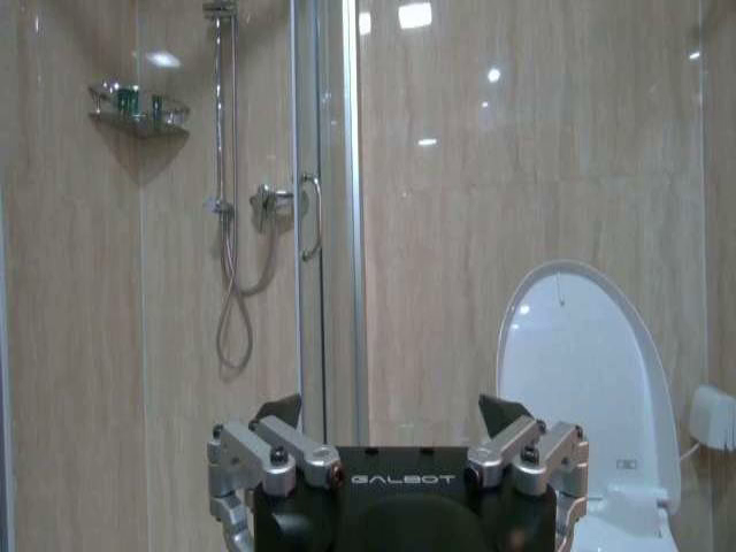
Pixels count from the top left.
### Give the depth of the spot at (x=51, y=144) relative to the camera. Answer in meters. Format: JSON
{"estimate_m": 1.10}

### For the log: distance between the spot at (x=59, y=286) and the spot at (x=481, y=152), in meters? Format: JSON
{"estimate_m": 1.35}

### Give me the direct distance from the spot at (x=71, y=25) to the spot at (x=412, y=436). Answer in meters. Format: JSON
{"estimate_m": 1.46}

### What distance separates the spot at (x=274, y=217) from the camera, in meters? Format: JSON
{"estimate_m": 1.35}

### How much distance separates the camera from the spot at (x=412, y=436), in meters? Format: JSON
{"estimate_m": 1.28}

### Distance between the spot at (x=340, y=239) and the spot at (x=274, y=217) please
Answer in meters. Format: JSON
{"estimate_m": 0.26}

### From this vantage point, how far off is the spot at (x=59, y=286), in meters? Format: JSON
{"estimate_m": 1.11}

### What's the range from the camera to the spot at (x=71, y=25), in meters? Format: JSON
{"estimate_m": 1.16}

